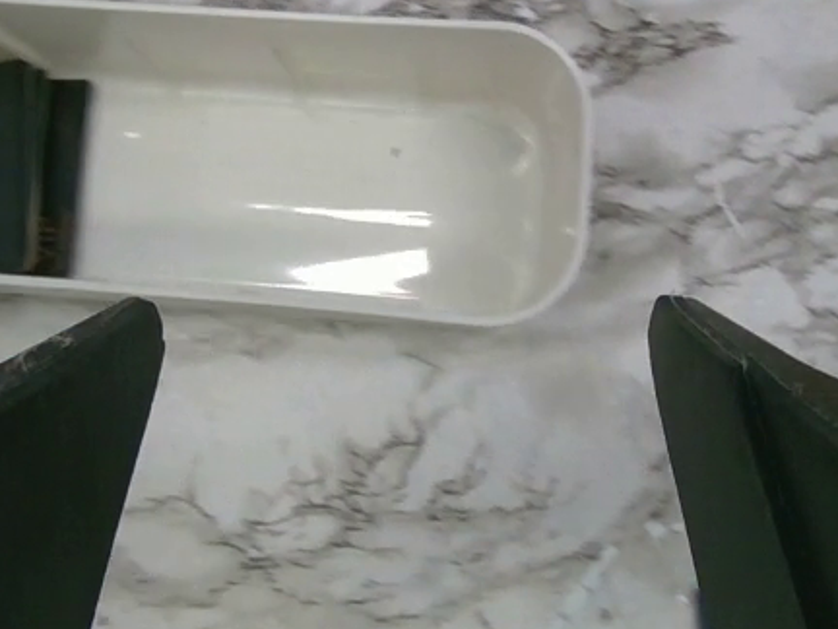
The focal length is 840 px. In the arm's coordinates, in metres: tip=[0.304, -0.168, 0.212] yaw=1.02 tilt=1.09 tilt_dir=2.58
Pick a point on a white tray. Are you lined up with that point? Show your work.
White tray: at (336, 169)
Going straight down, the gripper lands at: (422, 362)
Gap right in the picture ≈ -0.036 m
Gap up in the picture ≈ 0.081 m
Picture right, in the arm's axes = (cos(yaw), sin(yaw)) = (cos(1.02), sin(1.02)) = (0.523, 0.852)
Picture up, in the arm's axes = (-sin(yaw), cos(yaw)) = (-0.852, 0.523)
Move = gap right × picture right + gap up × picture up = -0.036 × (0.523, 0.852) + 0.081 × (-0.852, 0.523) = (-0.088, 0.012) m
Goal = tip + move = (0.304, -0.168) + (-0.088, 0.012) = (0.216, -0.156) m
Distance to move = √((-0.088)² + 0.012²) = 0.089 m
Lined up (within 0.02 m)? 0.089 ≥ 0.02, so no
